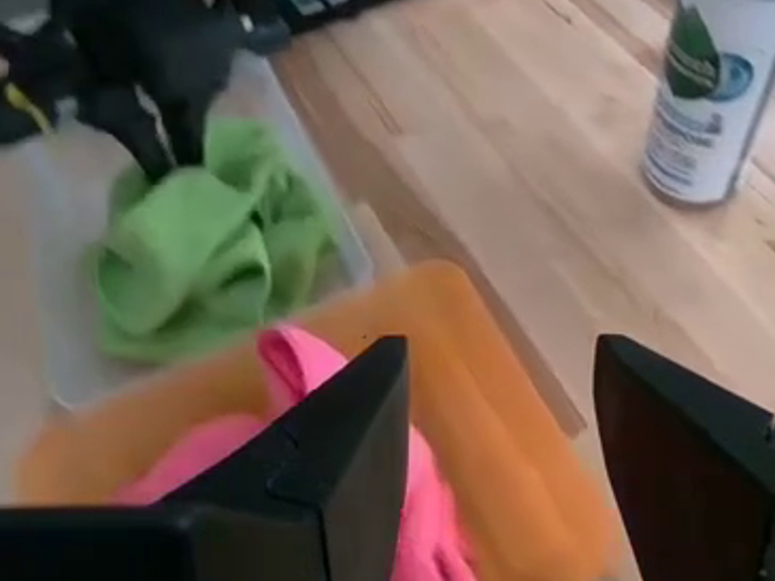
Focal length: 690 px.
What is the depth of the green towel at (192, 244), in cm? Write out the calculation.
Actual size ~ 14.3 cm
Edges: (96, 293), (307, 187)
Size in the image = sqrt((307 - 96)**2 + (293 - 187)**2) = 236 px
Depth = focal length * actual size / size in the image = 690 * 14.3 / 236 = 41.8 cm
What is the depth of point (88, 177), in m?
0.56
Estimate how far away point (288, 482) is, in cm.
6.1
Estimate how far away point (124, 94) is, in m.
0.38
